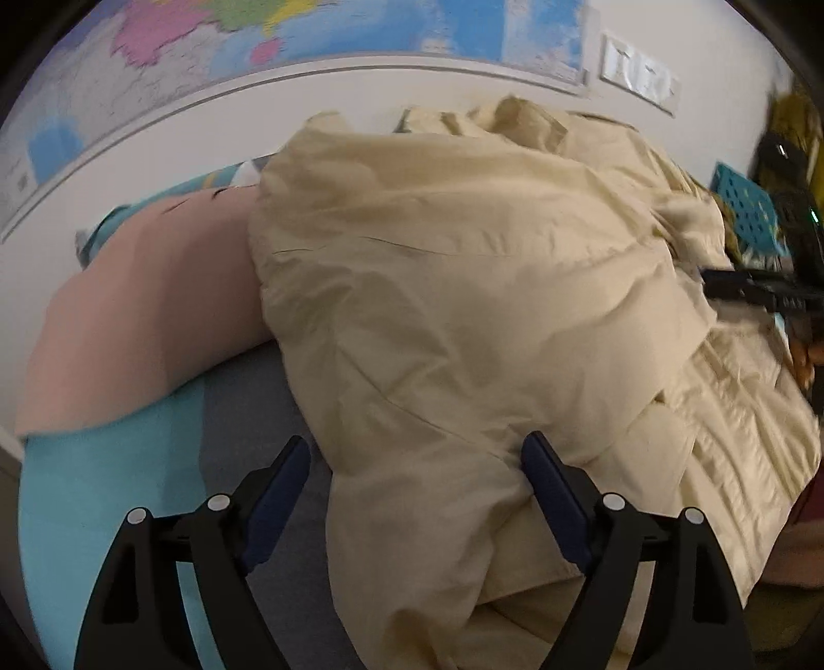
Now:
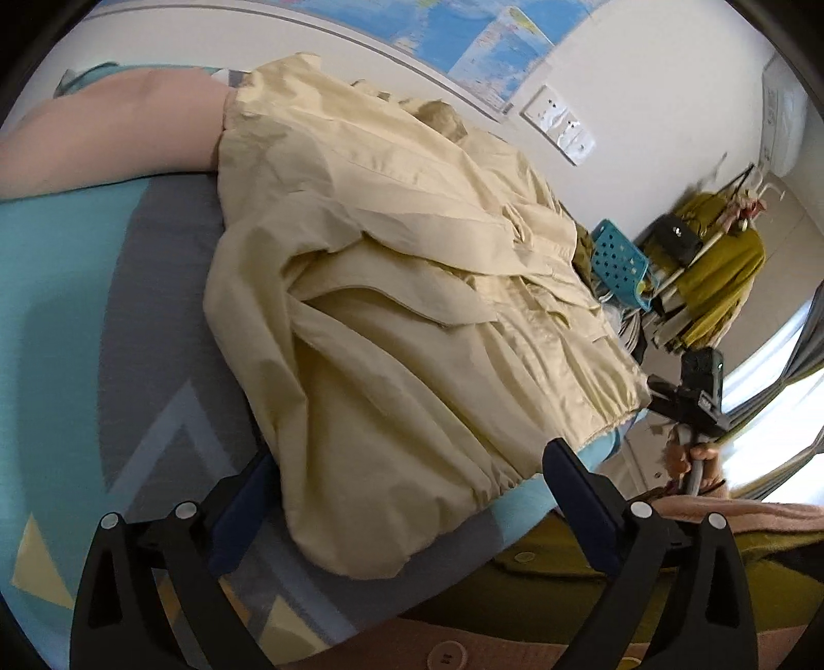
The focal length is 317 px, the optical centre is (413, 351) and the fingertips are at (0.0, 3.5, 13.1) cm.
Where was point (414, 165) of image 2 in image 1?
[542, 218]
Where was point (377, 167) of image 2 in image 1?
[496, 246]
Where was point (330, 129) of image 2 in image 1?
[407, 211]
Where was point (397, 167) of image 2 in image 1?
[522, 232]
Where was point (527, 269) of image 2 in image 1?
[707, 324]
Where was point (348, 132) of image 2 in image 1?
[433, 207]
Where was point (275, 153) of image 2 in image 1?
[346, 327]
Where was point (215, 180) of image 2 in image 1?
[284, 359]
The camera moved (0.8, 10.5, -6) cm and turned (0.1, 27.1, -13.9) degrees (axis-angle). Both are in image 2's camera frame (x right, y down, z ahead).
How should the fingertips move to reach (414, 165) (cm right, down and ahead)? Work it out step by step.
Same point in image 1: (542, 218)
Lens distortion: too large to triangulate
Estimated depth ≈ 25.9 cm
Right of the camera ≈ 0.0 cm
Down from the camera ≈ -17.3 cm
From the fingertips = (right, down, depth) − fingertips = (0.0, -17.3, 25.9) − (0.0, 3.5, 13.1) = (0.0, -20.8, 12.8) cm
Between the fingers? no
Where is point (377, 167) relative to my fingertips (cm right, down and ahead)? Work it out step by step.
Same point in image 1: (496, 246)
Lens distortion: too large to triangulate
Estimated depth ≈ 22.6 cm
Right of the camera ≈ -3.0 cm
Down from the camera ≈ -15.0 cm
From the fingertips = (right, down, depth) − fingertips = (-3.0, -15.0, 22.6) − (0.0, 3.5, 13.1) = (-3.0, -18.5, 9.5) cm
Between the fingers? no
